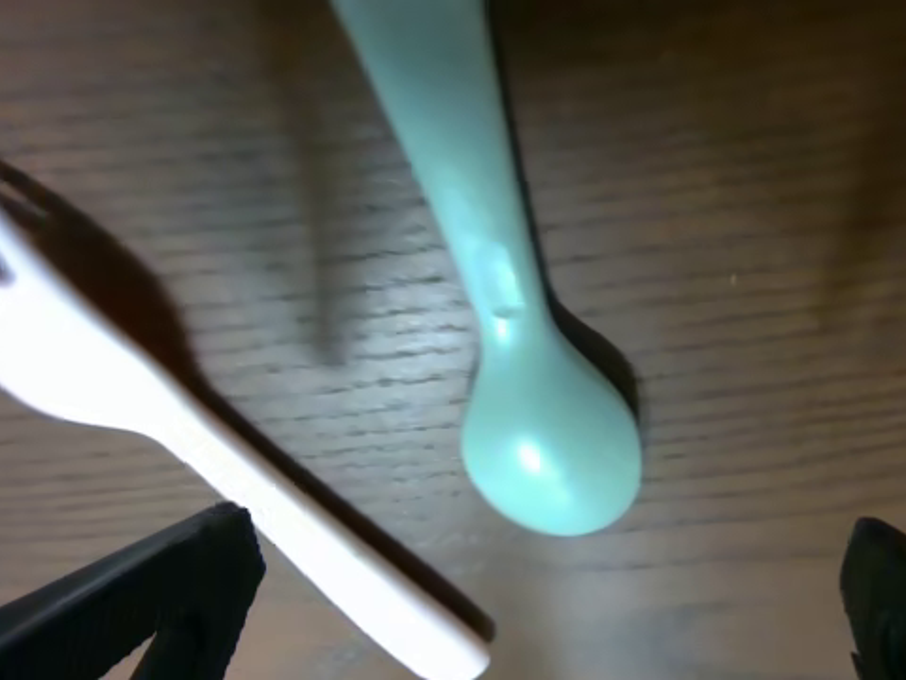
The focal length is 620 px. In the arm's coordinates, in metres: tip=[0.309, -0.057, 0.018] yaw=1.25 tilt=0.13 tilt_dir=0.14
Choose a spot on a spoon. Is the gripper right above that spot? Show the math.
Spoon: at (508, 323)
Where the gripper would land: (534, 463)
Gap right in the image ≈ -0.004 m
Gap up in the image ≈ 0.027 m
Image right, in the arm's axes = (cos(yaw), sin(yaw)) = (cos(1.25), sin(1.25)) = (0.315, 0.949)
Image up, in the arm's axes = (-sin(yaw), cos(yaw)) = (-0.949, 0.315)
Move = gap right × image right + gap up × image up = -0.004 × (0.315, 0.949) + 0.027 × (-0.949, 0.315) = (-0.027, 0.005) m
New position = tip + move = (0.309, -0.057) + (-0.027, 0.005) = (0.282, -0.052) m
Length of the move = √((-0.027)² + 0.005²) = 0.027 m
Lined up (within 0.02 m)? 0.027 ≥ 0.02, so no
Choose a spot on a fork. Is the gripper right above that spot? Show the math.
Fork: at (189, 435)
Where the gripper would land: (534, 463)
Gap right in the image ≈ -0.065 m
Gap up in the image ≈ 0.003 m
Image right, in the arm's axes = (cos(yaw), sin(yaw)) = (cos(1.25), sin(1.25)) = (0.315, 0.949)
Image up, in the arm's axes = (-sin(yaw), cos(yaw)) = (-0.949, 0.315)
Move = gap right × image right + gap up × image up = -0.065 × (0.315, 0.949) + 0.003 × (-0.949, 0.315) = (-0.023, -0.061) m
New position = tip + move = (0.309, -0.057) + (-0.023, -0.061) = (0.286, -0.118) m
Length of the move = √((-0.023)² + (-0.061)²) = 0.065 m
Lined up (within 0.02 m)? 0.065 ≥ 0.02, so no
